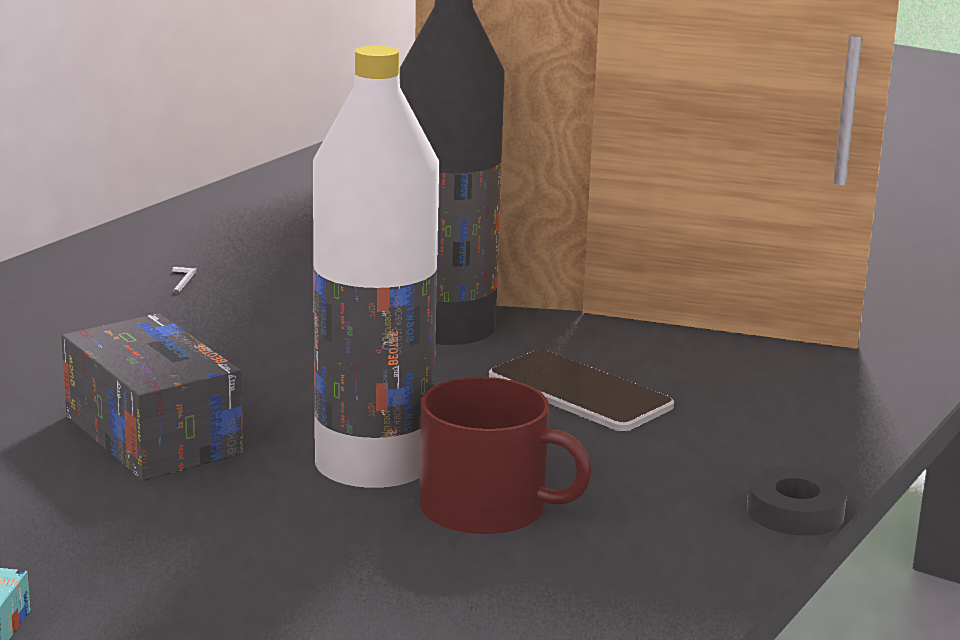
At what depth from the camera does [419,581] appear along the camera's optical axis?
45.79 inches

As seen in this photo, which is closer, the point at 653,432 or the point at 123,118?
the point at 653,432

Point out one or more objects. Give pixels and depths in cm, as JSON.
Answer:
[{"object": "phone", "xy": [586, 390], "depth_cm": 143.3}, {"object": "box", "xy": [153, 395], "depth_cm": 126.4}]

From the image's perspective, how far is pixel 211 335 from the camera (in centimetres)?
153.8

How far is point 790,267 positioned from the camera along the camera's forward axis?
153.6cm

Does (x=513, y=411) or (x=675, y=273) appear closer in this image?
(x=513, y=411)

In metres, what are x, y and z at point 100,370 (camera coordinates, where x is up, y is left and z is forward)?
(-0.037, 0.279, 1.304)

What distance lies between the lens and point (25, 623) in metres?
1.102

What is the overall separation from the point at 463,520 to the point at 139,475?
24.4 centimetres

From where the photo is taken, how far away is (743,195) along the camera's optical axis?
5.001 ft

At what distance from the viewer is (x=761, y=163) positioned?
1510 mm

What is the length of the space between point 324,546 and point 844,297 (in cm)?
56.1

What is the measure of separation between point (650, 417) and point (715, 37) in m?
0.330

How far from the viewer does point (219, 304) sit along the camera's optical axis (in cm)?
160.6

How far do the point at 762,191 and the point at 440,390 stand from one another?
0.405 meters

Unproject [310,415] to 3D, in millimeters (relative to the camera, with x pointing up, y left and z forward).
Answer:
(-75, 133, 1394)

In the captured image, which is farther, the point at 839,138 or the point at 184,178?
the point at 184,178

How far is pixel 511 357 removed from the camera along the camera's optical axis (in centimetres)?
151.2
